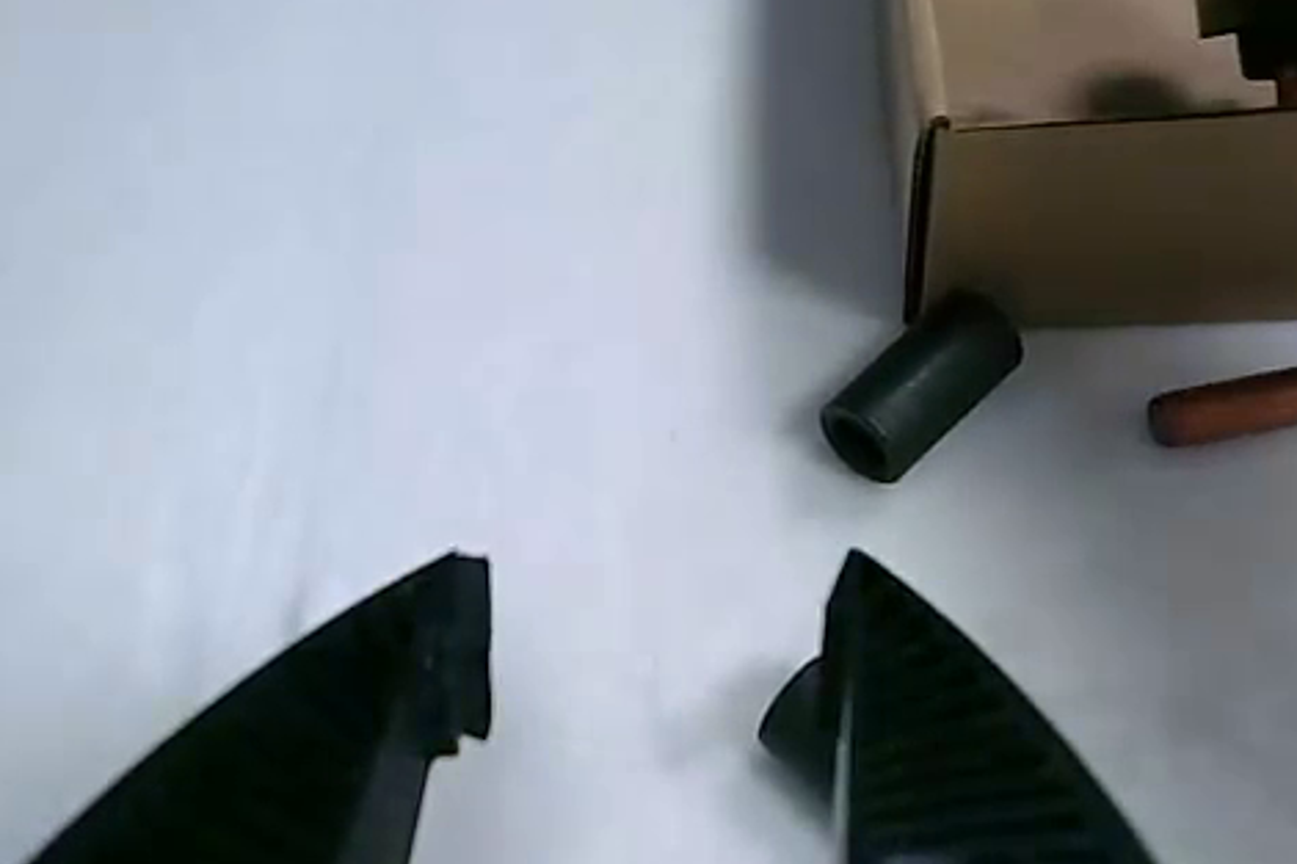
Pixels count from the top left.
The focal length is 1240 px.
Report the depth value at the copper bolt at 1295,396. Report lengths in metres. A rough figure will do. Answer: 0.20 m
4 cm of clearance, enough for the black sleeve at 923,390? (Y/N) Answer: Y
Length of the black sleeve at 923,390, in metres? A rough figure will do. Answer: 0.04 m
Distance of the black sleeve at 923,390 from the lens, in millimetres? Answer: 210 mm
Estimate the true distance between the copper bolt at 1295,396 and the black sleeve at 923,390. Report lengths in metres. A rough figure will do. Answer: 0.06 m
